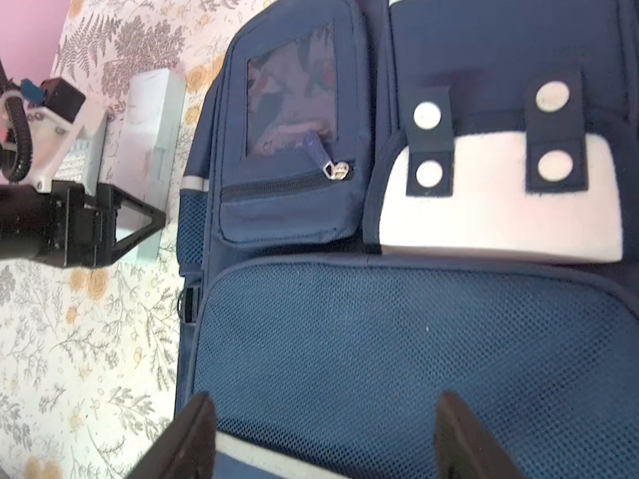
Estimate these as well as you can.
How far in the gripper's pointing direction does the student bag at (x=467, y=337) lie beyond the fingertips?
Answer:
6.7 centimetres
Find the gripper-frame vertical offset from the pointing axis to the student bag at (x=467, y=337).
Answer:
down by 4.5 centimetres
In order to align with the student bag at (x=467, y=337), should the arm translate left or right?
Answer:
right
